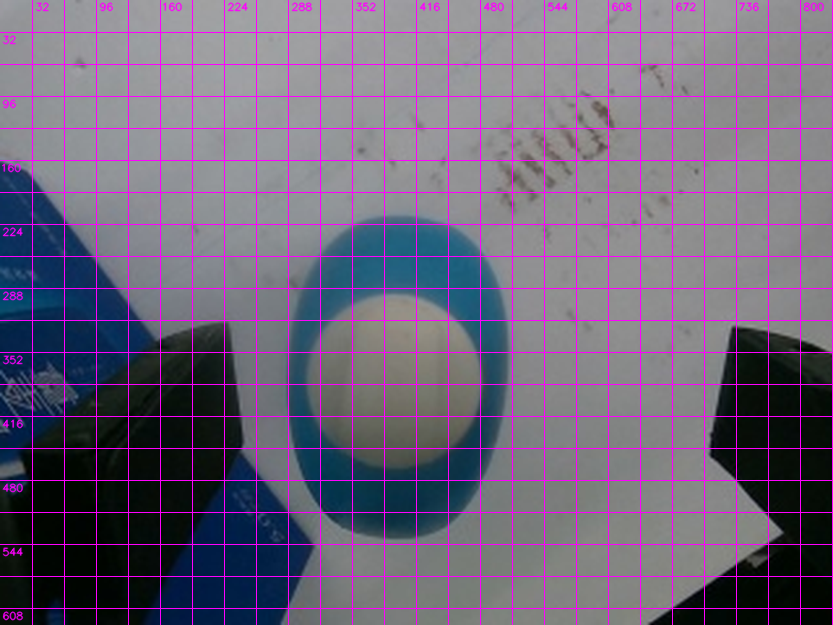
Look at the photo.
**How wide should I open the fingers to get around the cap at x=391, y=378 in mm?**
Roughly 32 millimeters.

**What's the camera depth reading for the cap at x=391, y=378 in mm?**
Roughly 99 millimeters.

